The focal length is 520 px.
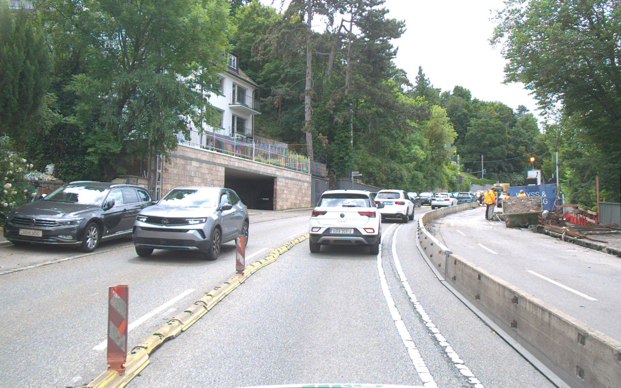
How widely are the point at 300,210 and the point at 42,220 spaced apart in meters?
25.7

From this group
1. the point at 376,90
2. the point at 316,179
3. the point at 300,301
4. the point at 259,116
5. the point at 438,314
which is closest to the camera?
the point at 438,314

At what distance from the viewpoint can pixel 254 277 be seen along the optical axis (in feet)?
30.8

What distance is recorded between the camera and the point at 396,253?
1329 cm

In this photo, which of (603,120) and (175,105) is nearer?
(175,105)

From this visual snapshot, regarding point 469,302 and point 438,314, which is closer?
point 438,314

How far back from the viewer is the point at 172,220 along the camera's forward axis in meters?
11.3

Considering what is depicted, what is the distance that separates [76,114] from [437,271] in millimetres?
16730

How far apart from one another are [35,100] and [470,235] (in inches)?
581

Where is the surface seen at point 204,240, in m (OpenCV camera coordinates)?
(-2.40, 1.01, 11.27)

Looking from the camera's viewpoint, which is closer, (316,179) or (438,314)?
(438,314)

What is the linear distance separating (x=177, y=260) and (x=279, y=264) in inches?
85.1

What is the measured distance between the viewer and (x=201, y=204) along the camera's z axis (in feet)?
45.0

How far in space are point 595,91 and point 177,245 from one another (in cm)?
2119

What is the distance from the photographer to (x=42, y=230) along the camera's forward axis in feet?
34.1

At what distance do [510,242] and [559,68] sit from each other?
10867mm

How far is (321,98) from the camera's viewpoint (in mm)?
52702

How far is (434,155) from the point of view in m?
78.2

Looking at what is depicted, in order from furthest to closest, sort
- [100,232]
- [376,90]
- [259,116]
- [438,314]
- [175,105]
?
[259,116]
[376,90]
[175,105]
[100,232]
[438,314]

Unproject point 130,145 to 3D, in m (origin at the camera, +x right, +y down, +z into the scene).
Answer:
(-7.16, -1.66, 20.16)

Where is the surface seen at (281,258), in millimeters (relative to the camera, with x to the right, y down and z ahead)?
(-787, 1478, 12017)

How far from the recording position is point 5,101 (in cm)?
1263

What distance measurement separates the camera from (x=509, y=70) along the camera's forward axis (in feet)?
78.0
